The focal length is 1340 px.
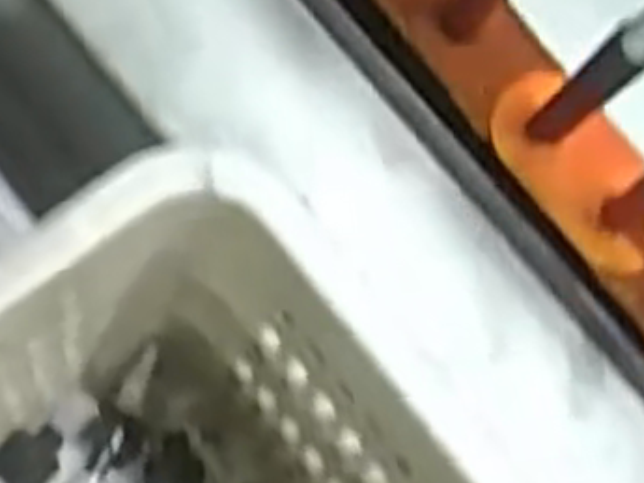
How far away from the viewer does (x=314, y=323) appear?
47.2cm

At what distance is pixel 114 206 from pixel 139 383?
0.838ft

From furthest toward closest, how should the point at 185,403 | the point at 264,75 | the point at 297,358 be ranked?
1. the point at 185,403
2. the point at 264,75
3. the point at 297,358

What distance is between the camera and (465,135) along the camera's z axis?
1.819 ft

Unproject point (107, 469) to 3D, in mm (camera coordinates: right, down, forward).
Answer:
(-105, 111, 650)

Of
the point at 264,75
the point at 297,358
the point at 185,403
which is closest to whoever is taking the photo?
the point at 297,358

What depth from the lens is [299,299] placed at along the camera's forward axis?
462 mm

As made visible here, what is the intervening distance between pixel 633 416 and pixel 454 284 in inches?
3.46

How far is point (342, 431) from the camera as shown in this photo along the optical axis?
51.7 cm

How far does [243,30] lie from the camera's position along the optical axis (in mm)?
556

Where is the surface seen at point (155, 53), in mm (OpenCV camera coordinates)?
(-70, -79, 557)

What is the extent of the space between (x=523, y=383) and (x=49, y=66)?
1.085 ft

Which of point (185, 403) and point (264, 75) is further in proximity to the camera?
point (185, 403)

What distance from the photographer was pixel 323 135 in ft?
1.82

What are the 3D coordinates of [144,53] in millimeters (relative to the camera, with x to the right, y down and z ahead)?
(-74, -79, 557)

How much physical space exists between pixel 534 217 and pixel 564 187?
0.058 feet

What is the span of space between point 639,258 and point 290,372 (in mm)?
143

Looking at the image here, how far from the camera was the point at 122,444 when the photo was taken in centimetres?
66.0

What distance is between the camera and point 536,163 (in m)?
0.54

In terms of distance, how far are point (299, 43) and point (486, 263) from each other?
11.9 cm

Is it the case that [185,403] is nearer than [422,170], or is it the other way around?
[422,170]

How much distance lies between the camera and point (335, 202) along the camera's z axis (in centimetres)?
55.4
